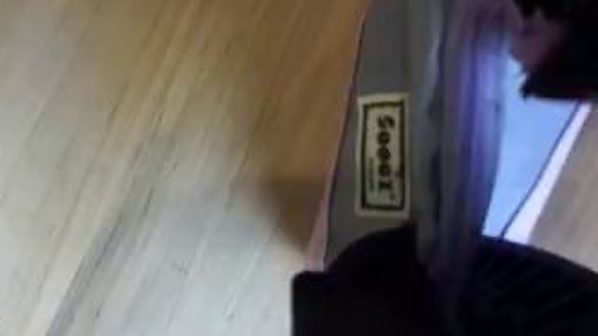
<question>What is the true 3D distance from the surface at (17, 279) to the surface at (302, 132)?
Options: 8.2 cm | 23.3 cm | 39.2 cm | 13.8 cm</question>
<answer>13.8 cm</answer>
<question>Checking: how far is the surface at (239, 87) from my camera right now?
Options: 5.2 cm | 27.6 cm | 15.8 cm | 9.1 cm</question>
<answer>27.6 cm</answer>
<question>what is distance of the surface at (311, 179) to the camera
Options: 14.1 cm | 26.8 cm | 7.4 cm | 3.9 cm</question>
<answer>26.8 cm</answer>
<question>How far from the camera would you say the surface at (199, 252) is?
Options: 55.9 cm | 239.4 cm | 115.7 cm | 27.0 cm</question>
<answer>27.0 cm</answer>
